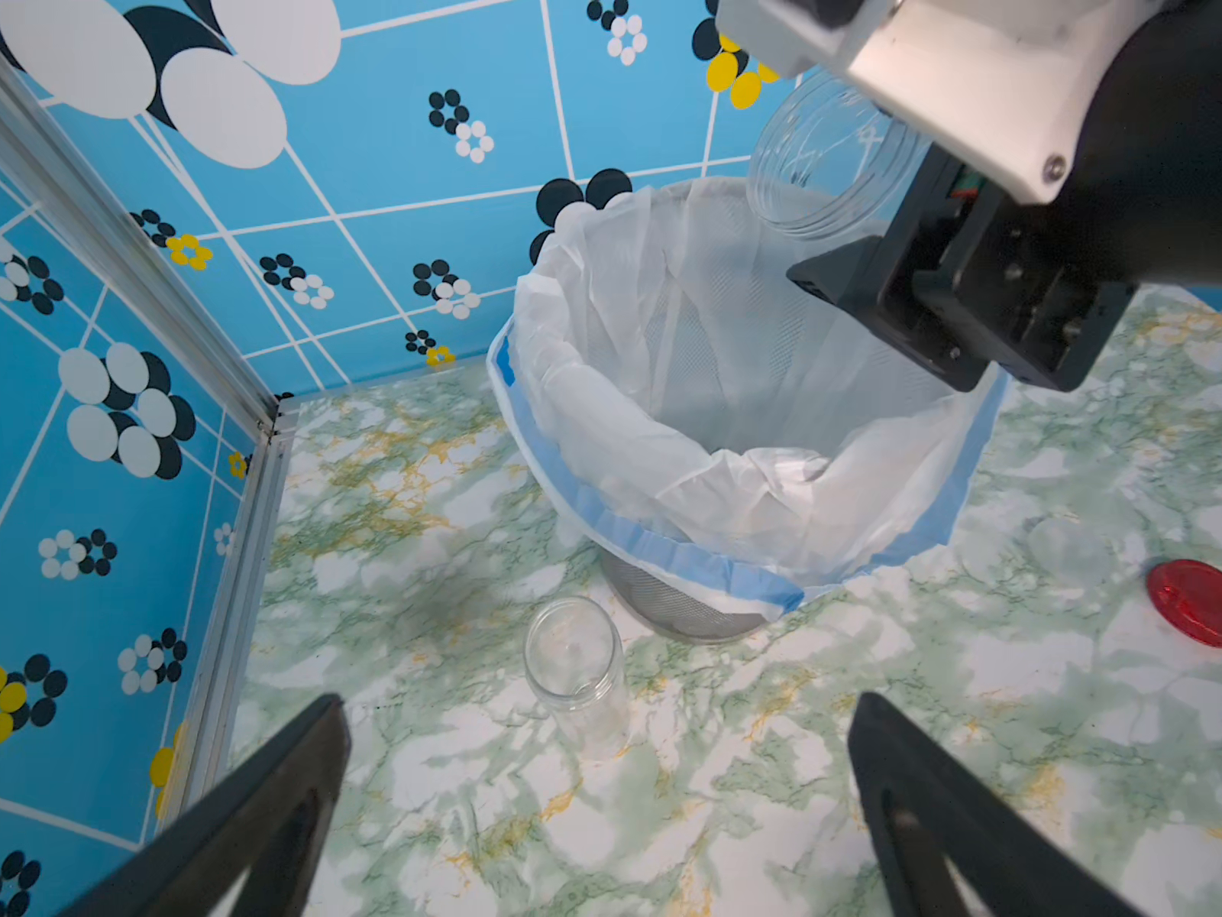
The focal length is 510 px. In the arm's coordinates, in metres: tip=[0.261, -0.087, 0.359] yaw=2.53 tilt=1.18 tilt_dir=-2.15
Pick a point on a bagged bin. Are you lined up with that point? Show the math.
Bagged bin: pixel (804, 501)
Going straight down, the gripper lands at: (623, 855)
Gap right in the picture ≈ 0.085 m
Gap up in the picture ≈ 0.096 m
Picture right, in the arm's axes = (cos(yaw), sin(yaw)) = (cos(2.53), sin(2.53)) = (-0.819, 0.574)
Picture up, in the arm's axes = (-sin(yaw), cos(yaw)) = (-0.574, -0.819)
Move = gap right × picture right + gap up × picture up = 0.085 × (-0.819, 0.574) + 0.096 × (-0.574, -0.819) = (-0.125, -0.030) m
Goal = tip + move = (0.261, -0.087) + (-0.125, -0.030) = (0.136, -0.117) m
Length of the move = √((-0.125)² + (-0.030)²) = 0.129 m
Lined up (within 0.02 m)? 0.129 ≥ 0.02, so no
